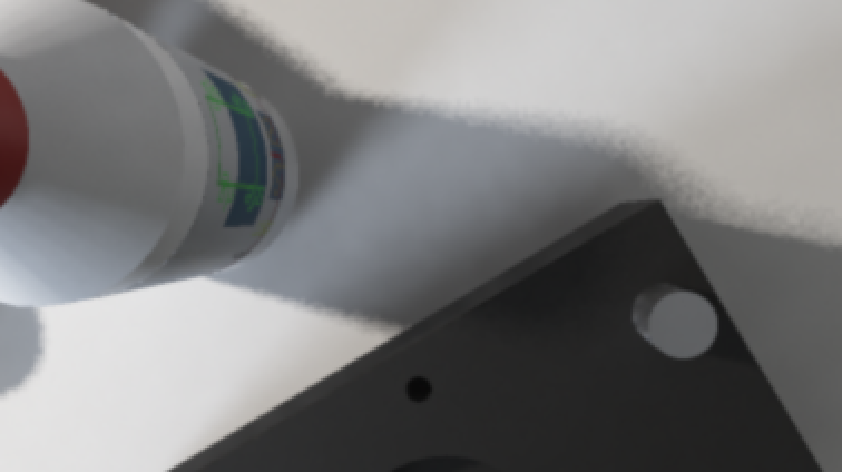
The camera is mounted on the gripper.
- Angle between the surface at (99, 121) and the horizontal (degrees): 55
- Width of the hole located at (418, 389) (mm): 6
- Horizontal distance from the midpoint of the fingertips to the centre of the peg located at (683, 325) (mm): 87
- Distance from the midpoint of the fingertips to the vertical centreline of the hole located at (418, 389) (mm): 43
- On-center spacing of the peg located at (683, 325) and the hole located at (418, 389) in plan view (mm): 57
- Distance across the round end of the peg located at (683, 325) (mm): 13
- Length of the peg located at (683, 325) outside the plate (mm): 18
